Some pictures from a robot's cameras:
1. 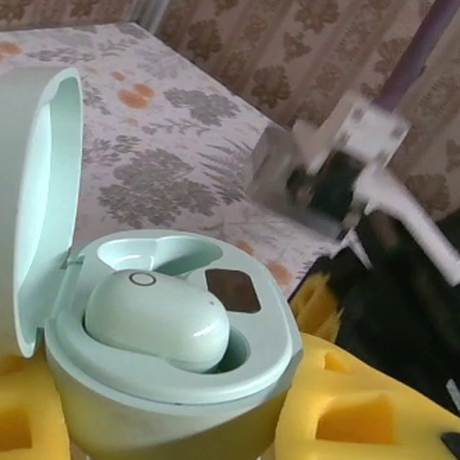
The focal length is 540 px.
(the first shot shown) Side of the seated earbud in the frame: left.
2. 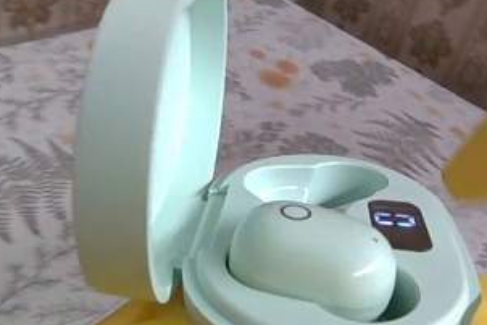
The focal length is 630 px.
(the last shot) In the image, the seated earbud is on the right.
